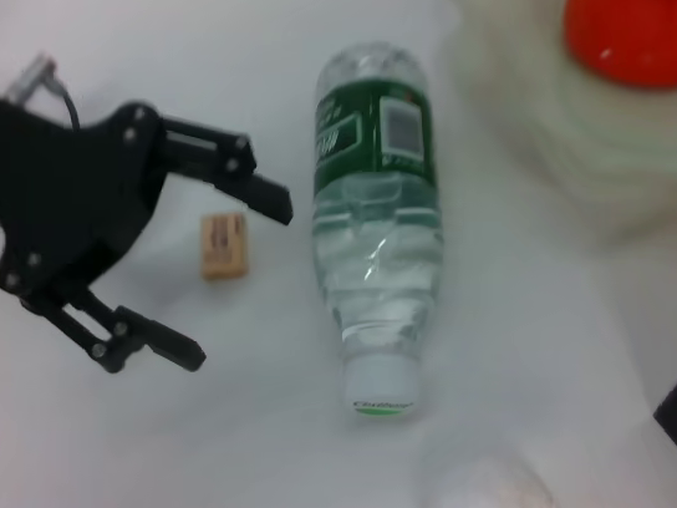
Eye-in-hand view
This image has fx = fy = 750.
1. Which is further off, the tan eraser at (224, 245) or the point at (96, 23)?
I think the point at (96, 23).
2. Roughly how far is the point at (556, 379) from the tan eraser at (224, 245) in the actual scene?
approx 6.8 inches
3. how far is the point at (483, 267) from the point at (96, 23) in real life
approx 11.9 inches
4. Which would the camera see as farther away: the point at (483, 267) or the point at (388, 507)?
The farther one is the point at (483, 267).
5. The point at (528, 365) closer than the point at (60, 117)?
Yep.
6. how far away is the point at (556, 379) from the camera in this shot
Somewhere near 13.2 inches.
